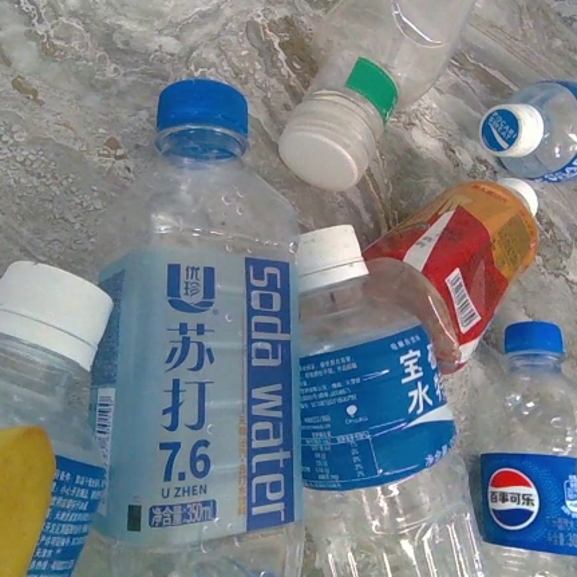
Advance the TCP 4 in along its approach direction: would it remain short of the white-capped blue-label bottle at [372, 391]? Write 1 for yes and 0 for no.

0

Follow the gripper's pointing line: does it get within 2 in of the red-orange labelled bottle at [459, 257]? Write 1 for yes and 0 for no.

0

Tool tip moves 3 in along its heading. Still short of the red-orange labelled bottle at [459, 257] afterwards? Write 1 for yes and 0 for no.

1

is the white-capped blue-label bottle at [372, 391] left of the jaws
Write 1 for yes and 0 for no.

0

